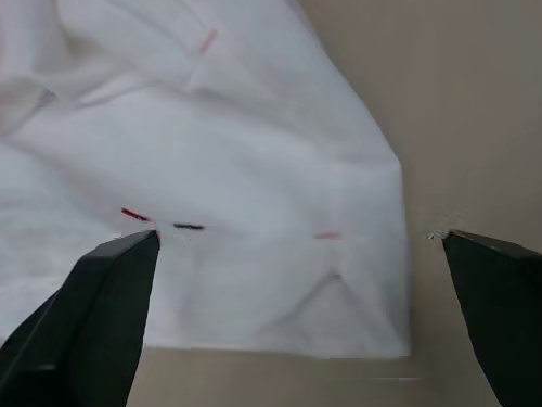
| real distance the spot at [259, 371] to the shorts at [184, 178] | 8.2 cm |
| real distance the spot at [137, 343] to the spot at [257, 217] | 8.3 cm |
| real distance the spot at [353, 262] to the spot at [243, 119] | 7.5 cm |
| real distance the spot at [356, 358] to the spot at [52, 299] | 9.5 cm |
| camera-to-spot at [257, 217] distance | 15.9 cm |
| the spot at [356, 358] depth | 13.2 cm |
